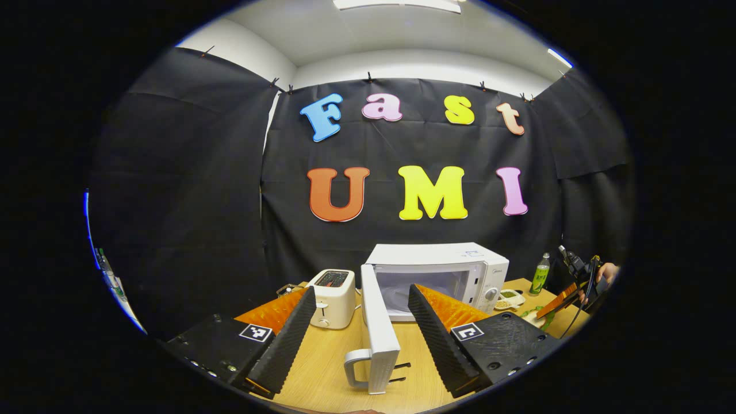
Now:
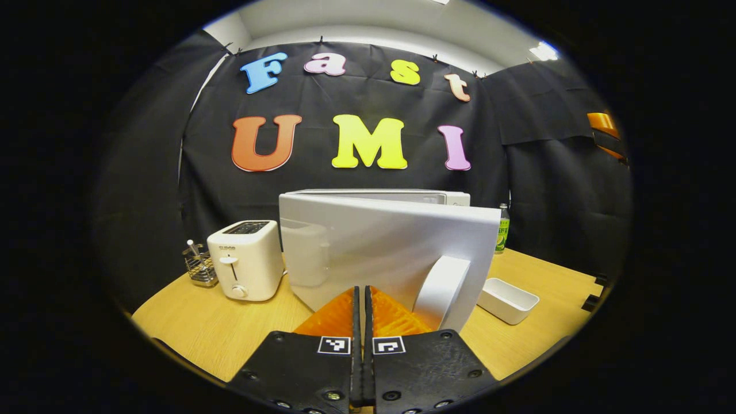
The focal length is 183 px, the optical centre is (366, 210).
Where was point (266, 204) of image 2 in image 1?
[341, 250]
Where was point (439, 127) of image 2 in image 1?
[497, 171]
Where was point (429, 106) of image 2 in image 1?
[487, 147]
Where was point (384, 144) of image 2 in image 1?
[446, 194]
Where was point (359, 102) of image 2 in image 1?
[420, 150]
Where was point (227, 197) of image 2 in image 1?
[306, 241]
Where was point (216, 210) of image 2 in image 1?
[296, 250]
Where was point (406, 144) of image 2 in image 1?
[467, 192]
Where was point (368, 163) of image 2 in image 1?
[431, 215]
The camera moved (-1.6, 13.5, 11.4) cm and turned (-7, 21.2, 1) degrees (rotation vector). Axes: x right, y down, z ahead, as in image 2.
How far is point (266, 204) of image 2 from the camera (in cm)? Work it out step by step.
In image 1: (341, 250)
Lens distortion: too large to triangulate
Depth ~ 64.2 cm
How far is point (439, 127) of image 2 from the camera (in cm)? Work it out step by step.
In image 1: (497, 171)
Lens distortion: too large to triangulate
Depth ~ 79.3 cm
